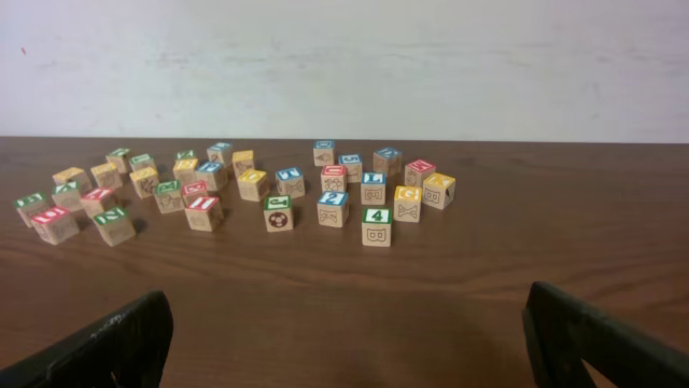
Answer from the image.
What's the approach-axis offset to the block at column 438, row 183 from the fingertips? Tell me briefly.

315 mm or so.

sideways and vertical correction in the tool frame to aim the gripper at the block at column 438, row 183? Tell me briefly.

The gripper should go 115 mm right and 94 mm down.

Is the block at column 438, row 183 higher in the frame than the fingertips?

Yes.

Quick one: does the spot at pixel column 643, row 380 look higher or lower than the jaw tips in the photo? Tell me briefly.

The spot at pixel column 643, row 380 is lower in the photo.

